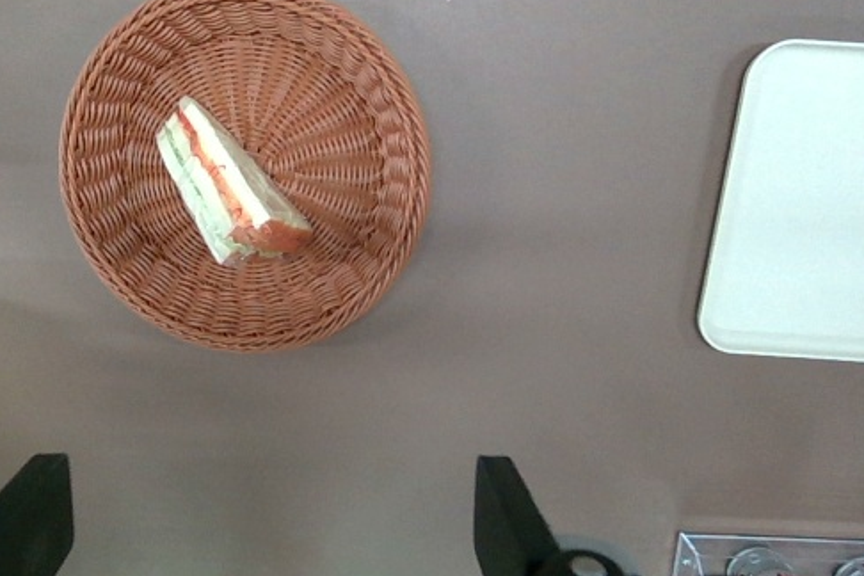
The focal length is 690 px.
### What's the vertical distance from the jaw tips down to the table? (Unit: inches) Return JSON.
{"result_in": 17.4}

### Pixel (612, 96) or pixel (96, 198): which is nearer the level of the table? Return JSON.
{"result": "pixel (612, 96)"}

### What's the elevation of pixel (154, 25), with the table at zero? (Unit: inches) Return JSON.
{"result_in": 1.7}

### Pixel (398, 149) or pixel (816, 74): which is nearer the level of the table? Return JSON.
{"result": "pixel (816, 74)"}

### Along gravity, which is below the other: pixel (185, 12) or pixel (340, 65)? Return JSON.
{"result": "pixel (340, 65)"}

